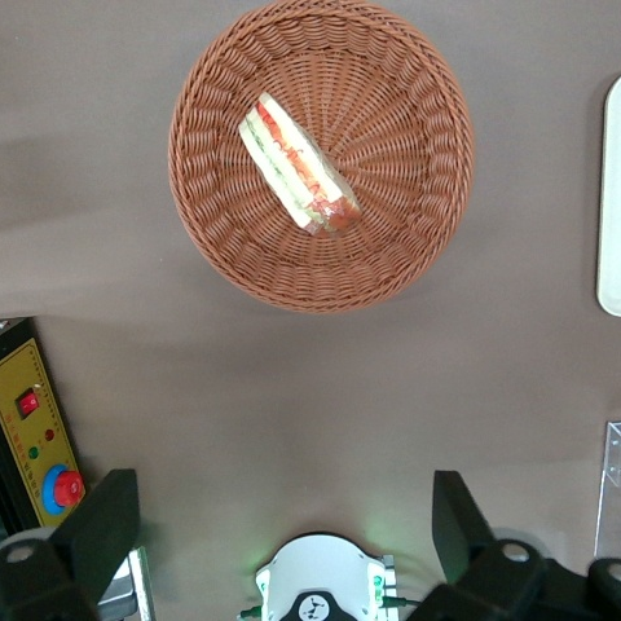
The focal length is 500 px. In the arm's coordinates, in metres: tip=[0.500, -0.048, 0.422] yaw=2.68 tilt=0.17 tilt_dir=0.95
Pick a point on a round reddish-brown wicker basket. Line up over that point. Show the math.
Round reddish-brown wicker basket: pixel (401, 220)
Going straight down, the gripper lands at: (322, 242)
Gap right in the image ≈ 0.085 m
Gap up in the image ≈ 0.024 m
Image right, in the arm's axes = (cos(yaw), sin(yaw)) = (cos(2.68), sin(2.68)) = (-0.895, 0.445)
Image up, in the arm's axes = (-sin(yaw), cos(yaw)) = (-0.445, -0.895)
Move = gap right · image right + gap up · image up = 0.085 · (-0.895, 0.445) + 0.024 · (-0.445, -0.895) = (-0.087, 0.016) m
Goal = tip + move = (0.500, -0.048) + (-0.087, 0.016) = (0.413, -0.032) m
Length of the move = √((-0.087)² + 0.016²) = 0.088 m
Already lined up (within 0.02 m)? 0.088 ≥ 0.02, so no
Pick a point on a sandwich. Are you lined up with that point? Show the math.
Sandwich: pixel (299, 170)
Going straight down, the gripper lands at: (322, 242)
Gap right in the image ≈ -0.016 m
Gap up in the image ≈ 0.082 m
Image right, in the arm's axes = (cos(yaw), sin(yaw)) = (cos(2.68), sin(2.68)) = (-0.895, 0.445)
Image up, in the arm's axes = (-sin(yaw), cos(yaw)) = (-0.445, -0.895)
Move = gap right · image right + gap up · image up = -0.016 · (-0.895, 0.445) + 0.082 · (-0.445, -0.895) = (-0.022, -0.081) m
Goal = tip + move = (0.500, -0.048) + (-0.022, -0.081) = (0.478, -0.129) m
Length of the move = √((-0.022)² + (-0.081)²) = 0.084 m
Lined up (within 0.02 m)? 0.084 ≥ 0.02, so no
